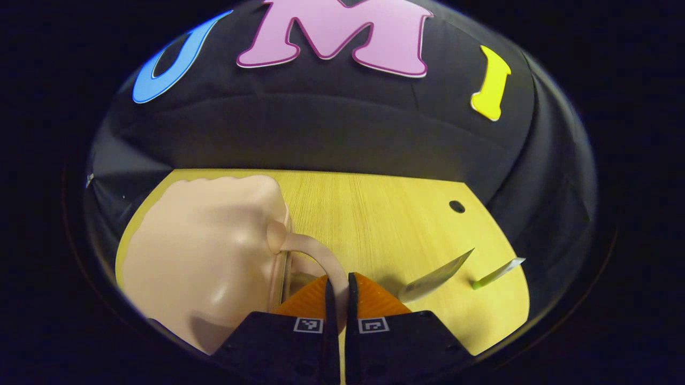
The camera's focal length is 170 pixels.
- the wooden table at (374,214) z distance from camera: 37.7 cm
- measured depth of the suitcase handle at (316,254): 13.2 cm
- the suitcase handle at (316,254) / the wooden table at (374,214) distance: 26.3 cm
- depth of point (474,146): 38.3 cm
